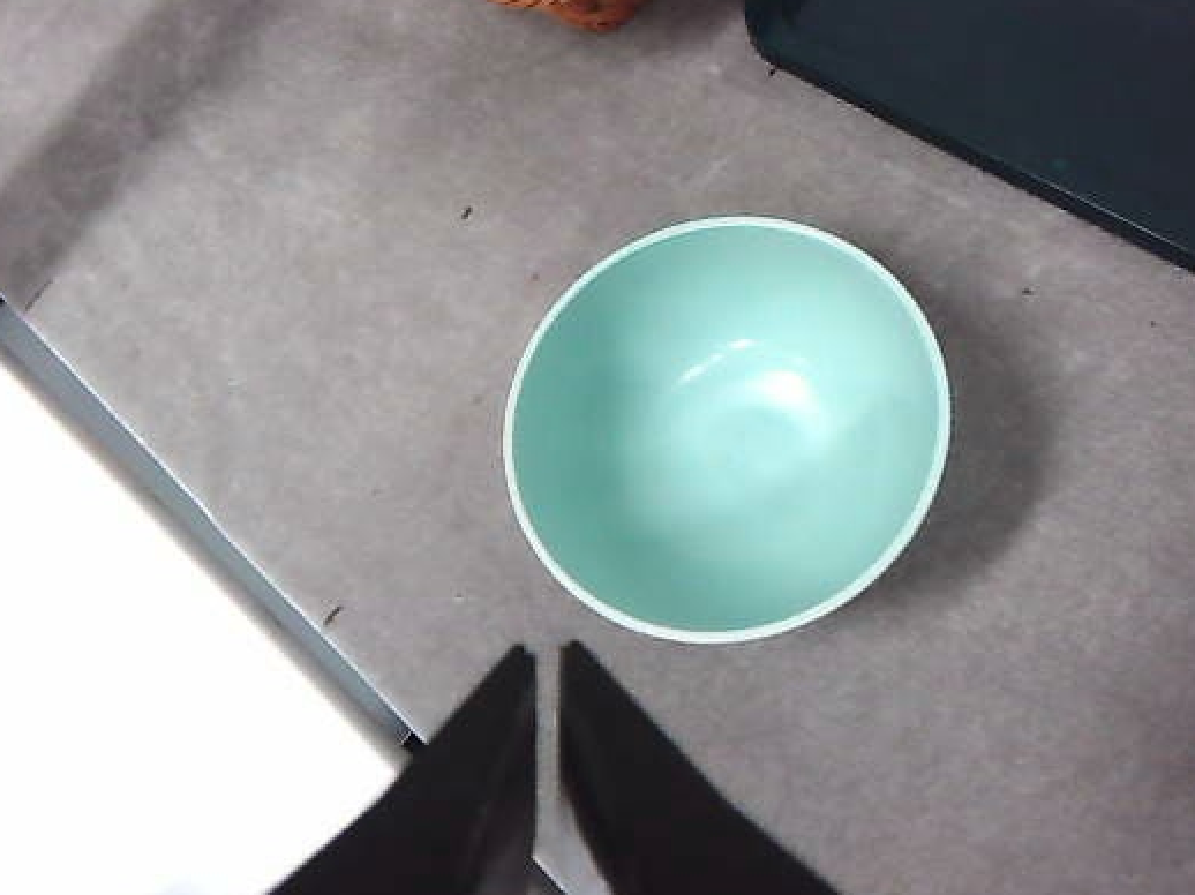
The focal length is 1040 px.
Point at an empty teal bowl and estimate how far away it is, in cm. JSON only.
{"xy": [730, 430], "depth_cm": 33.3}
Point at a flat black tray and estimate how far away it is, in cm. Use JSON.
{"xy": [1041, 42], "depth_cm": 33.2}
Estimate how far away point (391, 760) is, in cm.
34.3
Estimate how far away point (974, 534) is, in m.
0.299
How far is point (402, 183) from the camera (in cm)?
41.4
